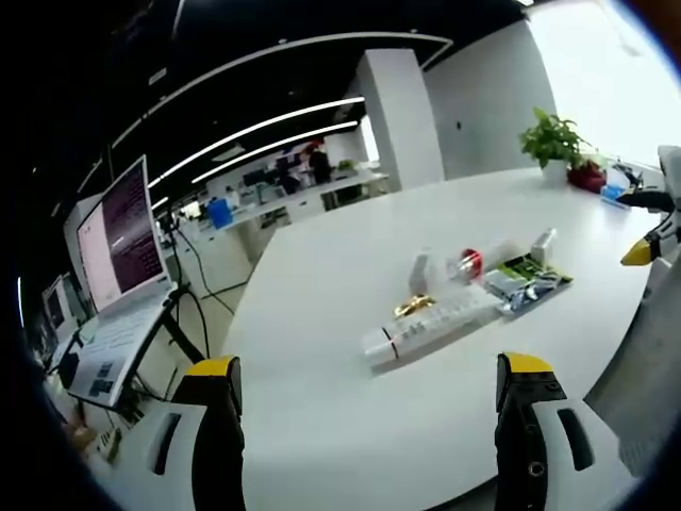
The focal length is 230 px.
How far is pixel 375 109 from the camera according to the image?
7.816ft

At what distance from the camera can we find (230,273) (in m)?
2.333

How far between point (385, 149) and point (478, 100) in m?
1.444

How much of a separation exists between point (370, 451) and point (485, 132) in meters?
3.152

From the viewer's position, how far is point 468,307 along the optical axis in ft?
0.834

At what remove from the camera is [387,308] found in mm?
338

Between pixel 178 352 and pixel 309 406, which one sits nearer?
pixel 309 406

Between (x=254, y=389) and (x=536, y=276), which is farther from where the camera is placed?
(x=536, y=276)

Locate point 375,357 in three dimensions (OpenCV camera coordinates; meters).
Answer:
(0.015, 0.105, 0.237)

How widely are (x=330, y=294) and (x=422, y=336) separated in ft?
0.712

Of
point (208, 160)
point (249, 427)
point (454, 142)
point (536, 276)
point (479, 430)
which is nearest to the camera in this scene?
point (479, 430)

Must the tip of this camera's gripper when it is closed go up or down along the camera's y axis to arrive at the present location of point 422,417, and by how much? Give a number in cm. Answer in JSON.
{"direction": "down", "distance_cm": 9.5}

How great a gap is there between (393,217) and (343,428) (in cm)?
67.0

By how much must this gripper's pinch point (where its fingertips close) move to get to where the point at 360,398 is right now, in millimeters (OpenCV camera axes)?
(1, 93, 84)

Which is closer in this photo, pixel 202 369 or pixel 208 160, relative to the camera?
pixel 202 369

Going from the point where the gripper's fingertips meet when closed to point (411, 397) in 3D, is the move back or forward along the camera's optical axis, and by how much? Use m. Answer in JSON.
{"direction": "forward", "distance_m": 0.070}

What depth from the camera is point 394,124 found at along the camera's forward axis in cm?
232.7

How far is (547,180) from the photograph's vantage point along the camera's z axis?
0.733 meters

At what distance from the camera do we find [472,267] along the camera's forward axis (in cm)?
33.5

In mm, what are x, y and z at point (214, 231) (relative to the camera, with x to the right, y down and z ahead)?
(-1729, -367, 2219)

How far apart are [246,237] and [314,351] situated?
2.833 metres

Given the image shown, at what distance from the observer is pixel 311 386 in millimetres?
234

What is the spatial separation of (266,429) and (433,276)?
1.126ft

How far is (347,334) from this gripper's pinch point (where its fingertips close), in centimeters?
18.9

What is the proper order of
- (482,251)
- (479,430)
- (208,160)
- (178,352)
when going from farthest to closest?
(208,160) → (178,352) → (482,251) → (479,430)

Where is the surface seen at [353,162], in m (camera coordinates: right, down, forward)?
(-0.184, -2.264, 4.740)

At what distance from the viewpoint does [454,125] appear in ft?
8.503
